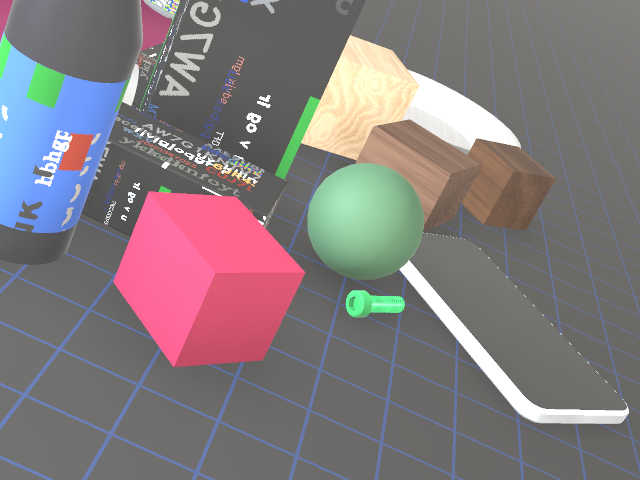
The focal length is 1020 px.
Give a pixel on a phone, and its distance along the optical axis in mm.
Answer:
(509, 336), 499 mm

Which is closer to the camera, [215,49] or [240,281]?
[240,281]

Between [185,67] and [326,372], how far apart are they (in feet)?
0.508

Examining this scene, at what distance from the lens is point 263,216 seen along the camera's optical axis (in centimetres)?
43.0

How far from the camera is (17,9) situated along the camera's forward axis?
356 millimetres

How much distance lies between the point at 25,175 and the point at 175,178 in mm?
74

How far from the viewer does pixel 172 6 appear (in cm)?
70.6

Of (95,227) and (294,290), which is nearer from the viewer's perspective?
(294,290)

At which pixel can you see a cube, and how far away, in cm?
(506, 185), 63.2 cm

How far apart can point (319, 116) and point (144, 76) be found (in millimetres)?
115

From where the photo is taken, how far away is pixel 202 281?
364 millimetres

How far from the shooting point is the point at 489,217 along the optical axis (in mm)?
643

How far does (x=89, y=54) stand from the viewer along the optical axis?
354mm

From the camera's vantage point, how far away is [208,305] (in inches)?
14.43

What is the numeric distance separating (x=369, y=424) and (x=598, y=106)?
0.805m

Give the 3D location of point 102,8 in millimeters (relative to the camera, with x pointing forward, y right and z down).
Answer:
(352, -75, -80)

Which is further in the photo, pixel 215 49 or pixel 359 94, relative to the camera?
pixel 359 94

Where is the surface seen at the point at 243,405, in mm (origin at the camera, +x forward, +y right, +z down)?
(374, -28, 61)

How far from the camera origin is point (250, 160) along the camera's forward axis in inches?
19.20
